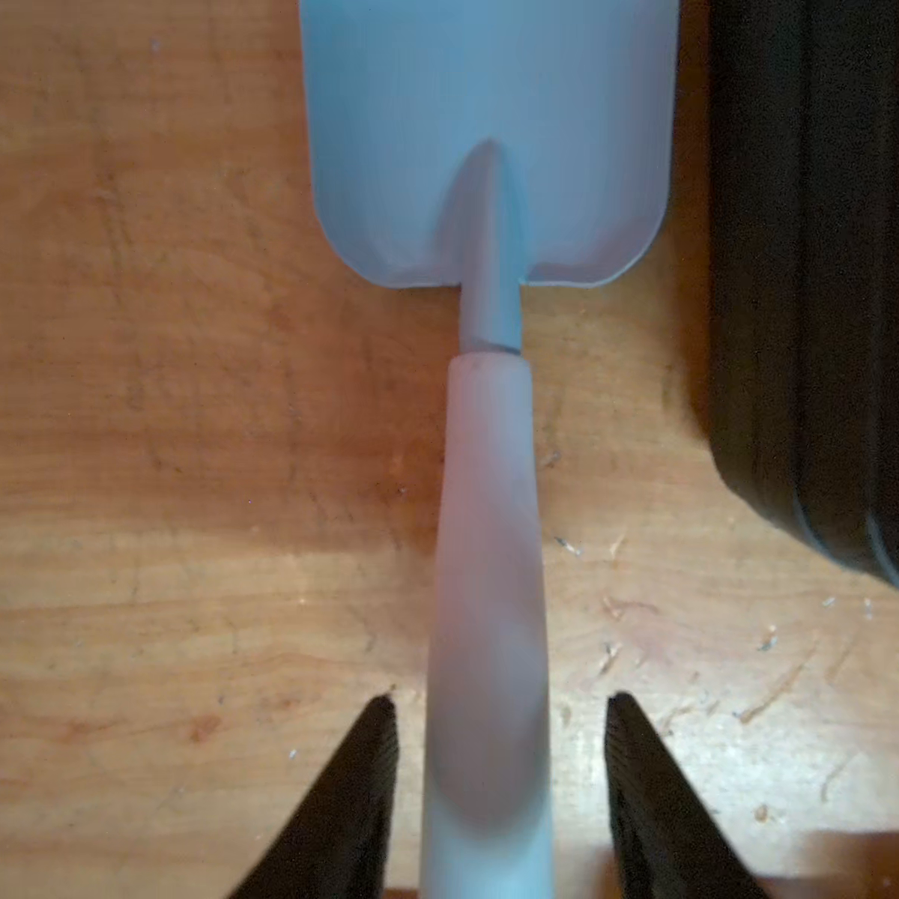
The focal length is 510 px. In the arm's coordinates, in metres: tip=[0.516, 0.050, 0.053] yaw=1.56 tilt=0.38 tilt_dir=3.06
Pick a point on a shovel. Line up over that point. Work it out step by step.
Shovel: at (490, 114)
Where the gripper would land: (497, 720)
Error right in the image ≈ 0.000 m
Error up in the image ≈ 0.112 m
Image right, in the arm's axes = (cos(yaw), sin(yaw)) = (cos(1.56), sin(1.56)) = (0.011, 1.000)
Image up, in the arm's axes = (-sin(yaw), cos(yaw)) = (-1.000, 0.011)
Move = error right × image right + error up × image up = 0.000 × (0.011, 1.000) + 0.112 × (-1.000, 0.011) = (-0.112, 0.001) m
Target = tip + move = (0.516, 0.050) + (-0.112, 0.001) = (0.404, 0.051) m
Length of the move = √((-0.112)² + 0.001²) = 0.112 m
Already lined up (within 0.02 m)? 0.112 ≥ 0.02, so no
